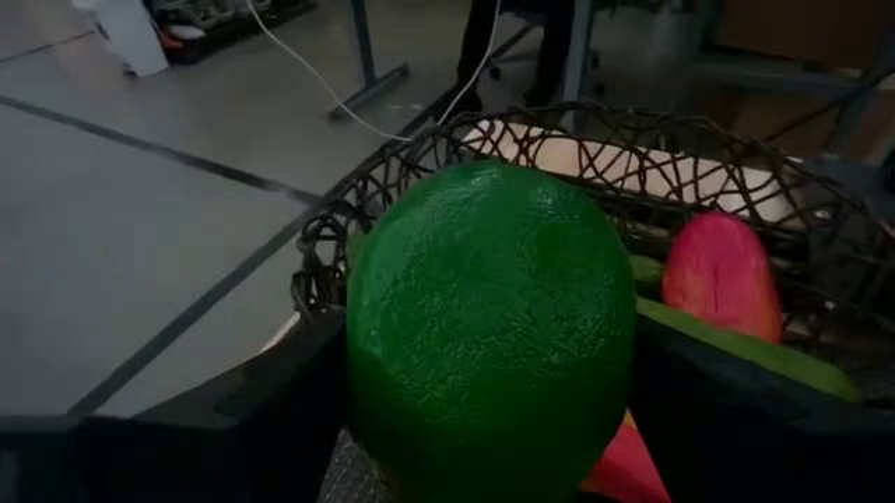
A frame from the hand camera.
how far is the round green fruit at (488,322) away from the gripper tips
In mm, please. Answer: Approximately 31 mm.
